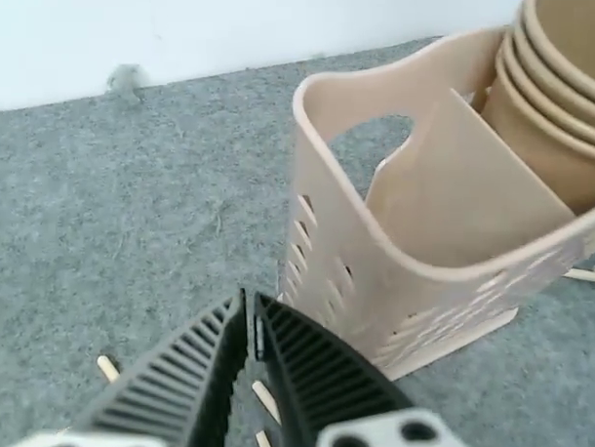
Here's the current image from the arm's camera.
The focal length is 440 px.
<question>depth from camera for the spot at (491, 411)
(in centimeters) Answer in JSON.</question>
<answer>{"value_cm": 22.6}</answer>
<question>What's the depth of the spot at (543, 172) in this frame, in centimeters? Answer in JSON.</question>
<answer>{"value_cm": 15.0}</answer>
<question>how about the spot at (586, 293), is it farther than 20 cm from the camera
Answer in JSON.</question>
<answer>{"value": true}</answer>
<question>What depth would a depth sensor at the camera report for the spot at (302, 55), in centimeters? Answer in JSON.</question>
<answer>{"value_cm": 42.6}</answer>
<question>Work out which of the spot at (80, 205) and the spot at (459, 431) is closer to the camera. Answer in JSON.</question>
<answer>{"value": "spot at (459, 431)"}</answer>
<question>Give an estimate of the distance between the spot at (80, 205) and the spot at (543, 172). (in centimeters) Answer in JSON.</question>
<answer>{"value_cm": 27.6}</answer>
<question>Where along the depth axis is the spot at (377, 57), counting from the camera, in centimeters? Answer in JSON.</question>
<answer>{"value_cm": 40.8}</answer>
